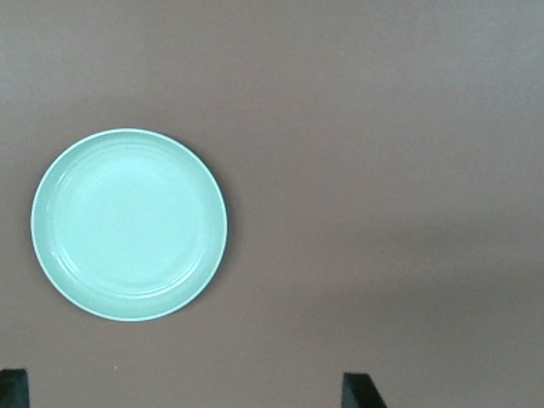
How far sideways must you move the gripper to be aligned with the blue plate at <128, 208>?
Something like 8.6 centimeters to the left.

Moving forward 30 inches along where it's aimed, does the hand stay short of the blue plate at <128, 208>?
no

